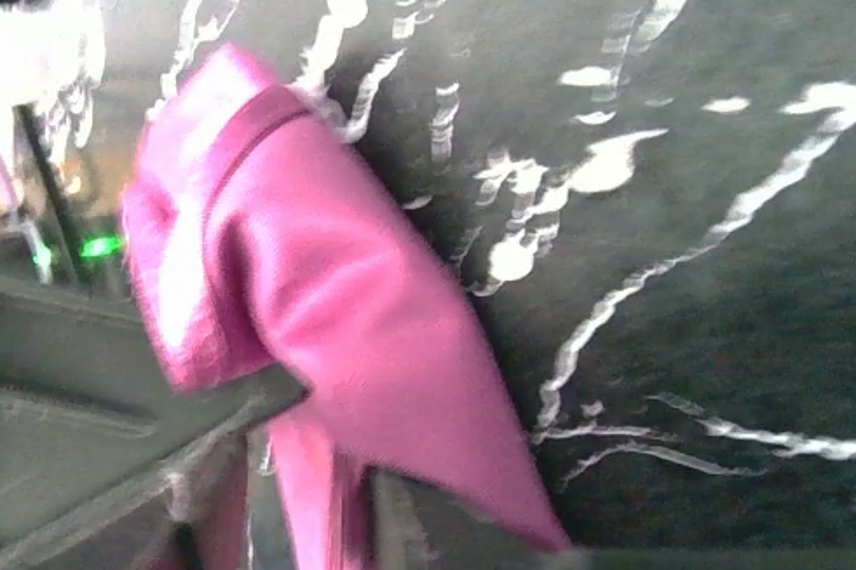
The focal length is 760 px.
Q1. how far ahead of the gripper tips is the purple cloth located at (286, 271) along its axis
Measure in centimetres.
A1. 0.7 centimetres

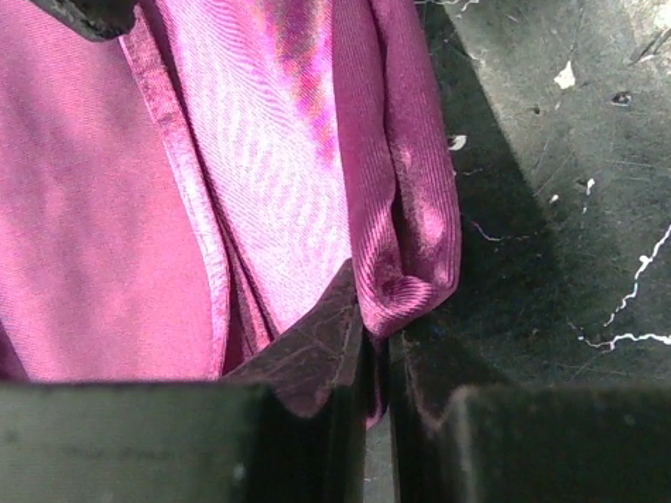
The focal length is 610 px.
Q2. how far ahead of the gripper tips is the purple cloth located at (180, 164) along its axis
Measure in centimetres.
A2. 3.0 centimetres

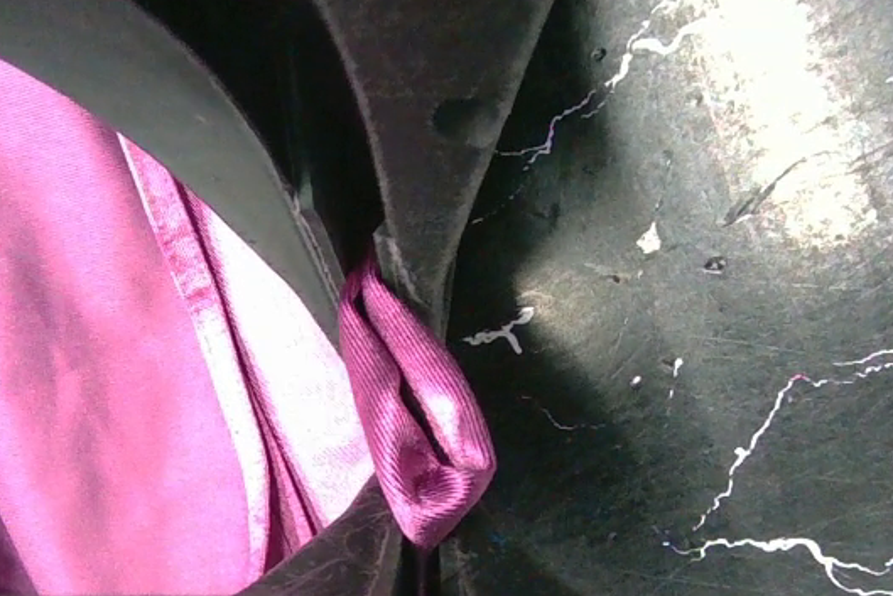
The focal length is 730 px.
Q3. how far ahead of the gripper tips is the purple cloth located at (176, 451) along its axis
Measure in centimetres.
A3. 1.6 centimetres

